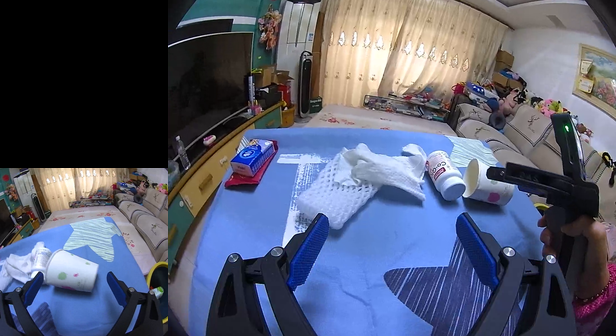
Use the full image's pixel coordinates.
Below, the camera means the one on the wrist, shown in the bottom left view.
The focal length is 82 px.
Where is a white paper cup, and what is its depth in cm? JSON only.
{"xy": [73, 273], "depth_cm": 12.7}
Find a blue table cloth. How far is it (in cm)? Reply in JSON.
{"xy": [75, 307], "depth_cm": 13.0}
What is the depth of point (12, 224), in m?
1.449
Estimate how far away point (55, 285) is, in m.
0.138
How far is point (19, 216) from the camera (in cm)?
152.1
